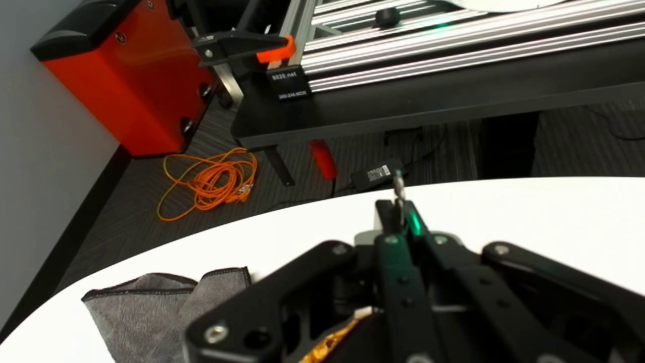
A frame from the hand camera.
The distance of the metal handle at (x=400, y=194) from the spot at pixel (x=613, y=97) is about 0.245 m.
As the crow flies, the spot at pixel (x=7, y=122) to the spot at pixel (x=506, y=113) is 1.682 m.
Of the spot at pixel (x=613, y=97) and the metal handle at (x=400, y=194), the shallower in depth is the metal handle at (x=400, y=194).
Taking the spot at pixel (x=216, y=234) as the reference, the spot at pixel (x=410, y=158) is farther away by 1.003 m.
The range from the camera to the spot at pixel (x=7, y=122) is 1.352 m.
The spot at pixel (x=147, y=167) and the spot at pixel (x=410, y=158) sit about 1.277 m from each other.
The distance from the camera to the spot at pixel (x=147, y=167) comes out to 1.834 m.
